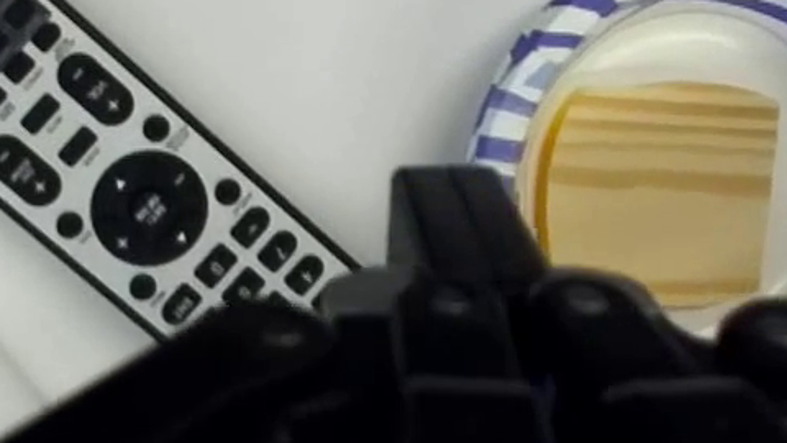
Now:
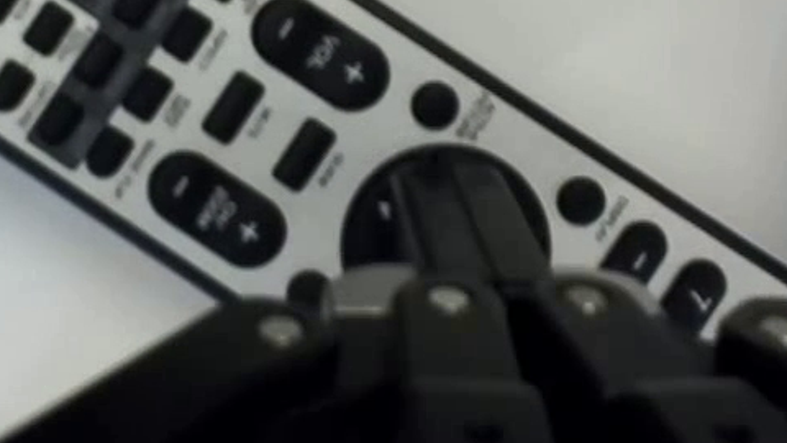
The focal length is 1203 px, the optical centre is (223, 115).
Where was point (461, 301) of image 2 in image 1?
on the gripper
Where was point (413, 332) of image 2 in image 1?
on the gripper
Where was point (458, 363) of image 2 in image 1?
on the gripper
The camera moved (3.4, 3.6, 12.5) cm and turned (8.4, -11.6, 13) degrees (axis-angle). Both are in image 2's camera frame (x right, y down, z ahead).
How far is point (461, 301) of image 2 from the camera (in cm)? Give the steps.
In image 1: it moves with the camera, so can't triangulate
Depth by eye ≈ 12.7 cm
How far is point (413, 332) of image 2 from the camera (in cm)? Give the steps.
In image 1: it moves with the camera, so can't triangulate
Depth by eye ≈ 12.2 cm
